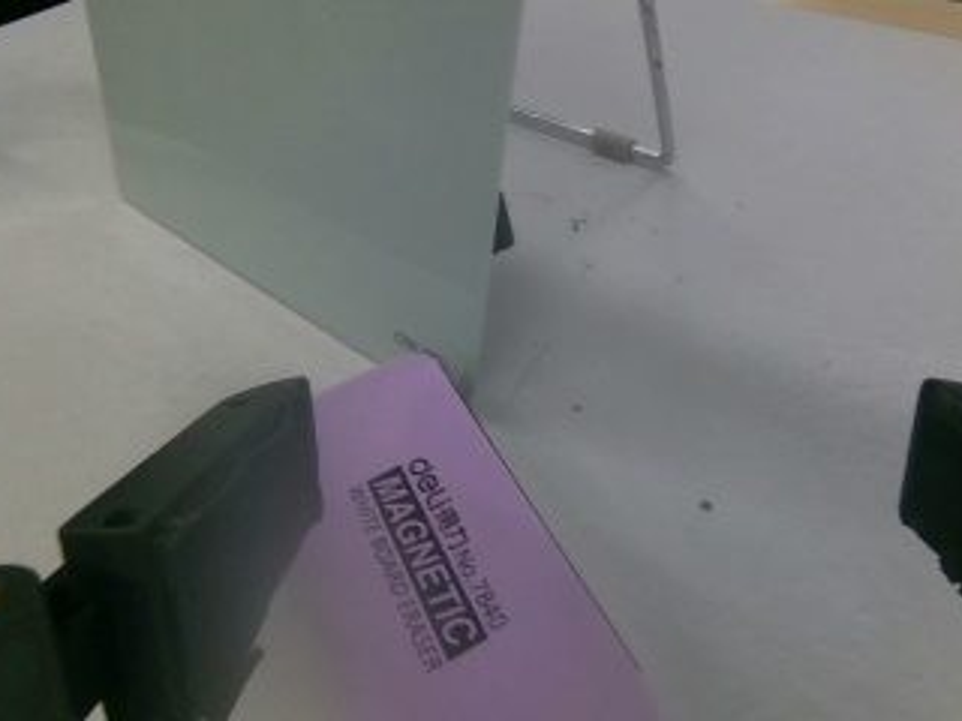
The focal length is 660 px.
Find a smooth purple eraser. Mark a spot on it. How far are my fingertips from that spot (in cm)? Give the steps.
Where the fingertips would meet: at (600, 398), depth ~ 11.2 cm
Smooth purple eraser: at (473, 635), depth ~ 12.8 cm
Forward = object depth - fingertip depth = 12.8 - 11.2 = 1.6 cm
Right of the fingertips ~ -2.4 cm
Down from the fingertips ~ 4.7 cm
Straight-line distance = sqrt(forward**2 + right**2 + down**2) = sqrt(1.6**2 + (-2.4)**2 + 4.7**2) = 5.5 cm
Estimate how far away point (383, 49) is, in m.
0.165
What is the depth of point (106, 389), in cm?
21.5
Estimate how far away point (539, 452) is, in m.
0.188
